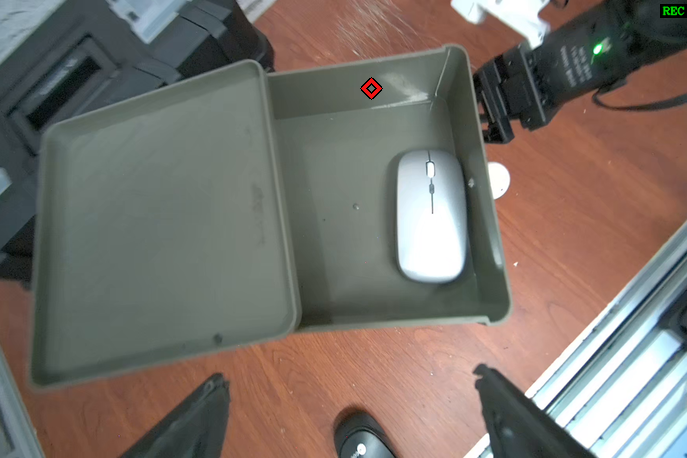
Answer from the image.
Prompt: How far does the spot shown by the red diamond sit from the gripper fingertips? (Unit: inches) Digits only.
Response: 8.8

